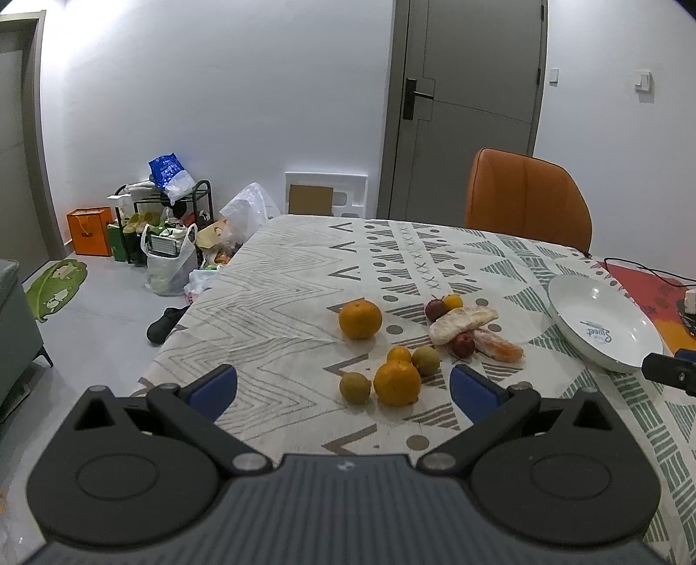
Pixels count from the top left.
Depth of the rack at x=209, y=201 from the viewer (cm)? 183.4 centimeters
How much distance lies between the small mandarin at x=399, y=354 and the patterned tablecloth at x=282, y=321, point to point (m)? 0.132 meters
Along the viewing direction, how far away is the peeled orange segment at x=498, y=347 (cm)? 31.3 centimeters
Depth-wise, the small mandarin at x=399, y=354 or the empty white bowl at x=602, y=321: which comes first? The small mandarin
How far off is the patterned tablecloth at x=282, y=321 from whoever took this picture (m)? 0.349 meters
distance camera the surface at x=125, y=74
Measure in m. 1.371 meters
